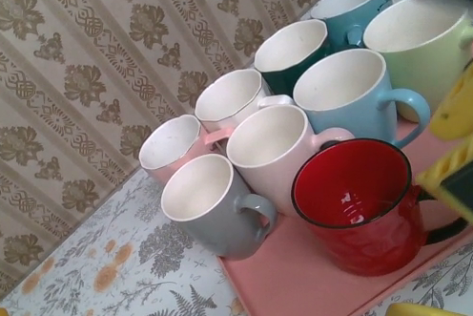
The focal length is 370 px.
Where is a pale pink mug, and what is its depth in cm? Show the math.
Position in the image: (273, 144)
Edge pixels: (253, 189), (306, 116)
Span in pixels = sqrt((306 - 253)^2 + (189 - 116)^2) = 90 px
Actual span: about 8.3 cm
Depth = focal length * actual span / span in pixels = 370 * 8.3 / 90 = 34.1 cm
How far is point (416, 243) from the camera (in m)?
0.289
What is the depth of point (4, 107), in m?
0.560
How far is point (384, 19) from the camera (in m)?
0.360
